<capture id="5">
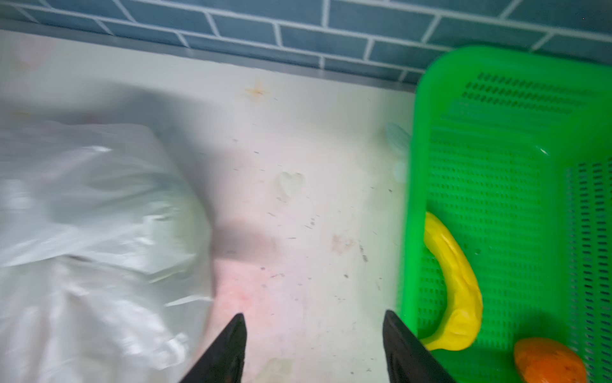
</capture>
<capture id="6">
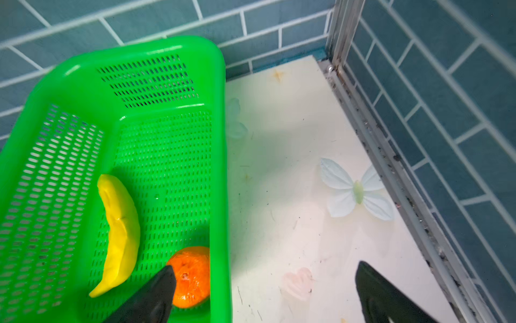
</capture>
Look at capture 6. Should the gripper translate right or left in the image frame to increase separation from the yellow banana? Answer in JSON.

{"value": "right"}

